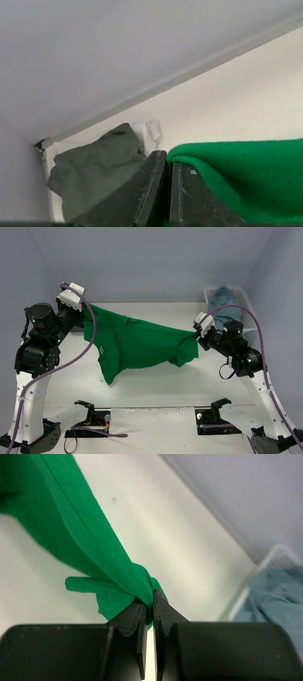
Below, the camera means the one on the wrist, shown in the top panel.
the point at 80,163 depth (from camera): 67 centimetres
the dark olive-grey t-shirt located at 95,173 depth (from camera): 66 centimetres
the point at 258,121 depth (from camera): 67 centimetres
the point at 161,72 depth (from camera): 79 centimetres
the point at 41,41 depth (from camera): 66 centimetres
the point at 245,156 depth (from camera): 14 centimetres
